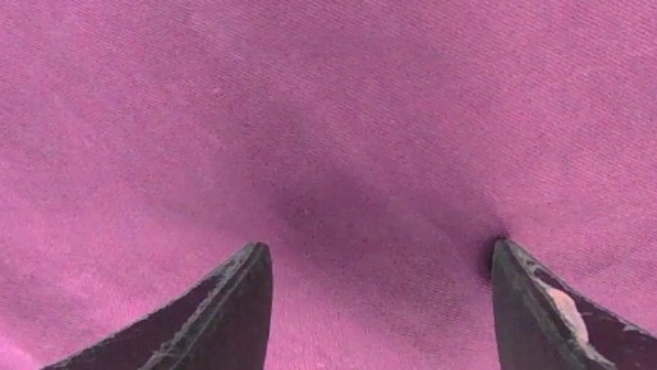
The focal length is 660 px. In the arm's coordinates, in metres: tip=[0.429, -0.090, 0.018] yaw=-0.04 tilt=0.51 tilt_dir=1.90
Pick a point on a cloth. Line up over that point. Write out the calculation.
Cloth: at (137, 38)
Going straight down, the gripper lands at: (381, 249)
Error right in the image ~ -0.053 m
Error up in the image ~ 0.047 m
Image right, in the arm's axes = (cos(yaw), sin(yaw)) = (cos(-0.04), sin(-0.04)) = (0.999, -0.040)
Image up, in the arm's axes = (-sin(yaw), cos(yaw)) = (0.040, 0.999)
Move = error right * image right + error up * image up = -0.053 * (0.999, -0.040) + 0.047 * (0.040, 0.999) = (-0.051, 0.049) m
Target = tip + move = (0.429, -0.090) + (-0.051, 0.049) = (0.378, -0.041) m
Length of the move = sqrt((-0.051)**2 + 0.049**2) = 0.071 m
Lined up before the move (within 0.02 m)? 0.071 >= 0.02, so no
